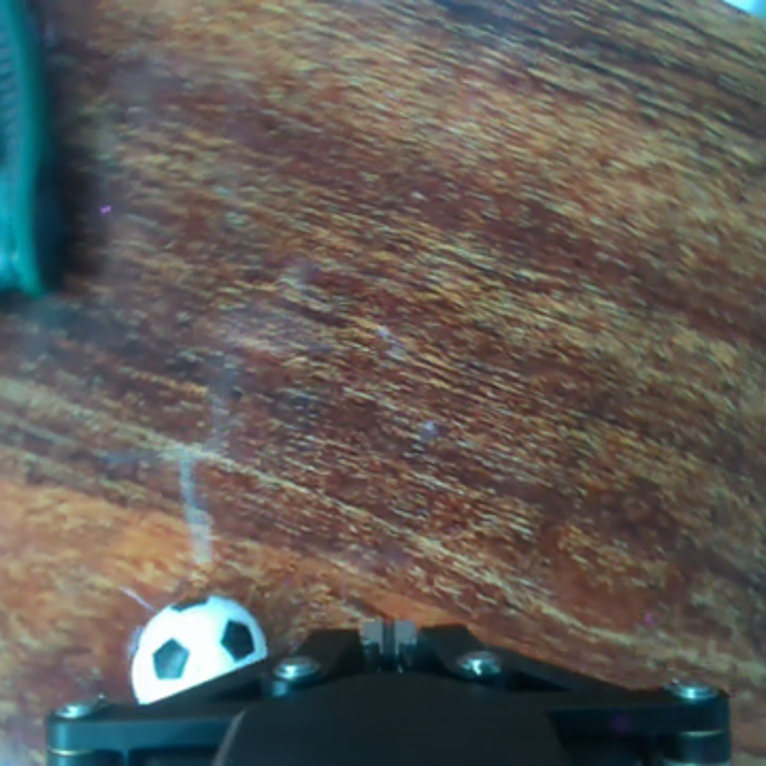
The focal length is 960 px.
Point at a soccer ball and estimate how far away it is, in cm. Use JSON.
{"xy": [198, 641], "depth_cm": 24.5}
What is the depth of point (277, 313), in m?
0.271
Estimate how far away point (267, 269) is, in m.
0.270
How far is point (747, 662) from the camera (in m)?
0.289
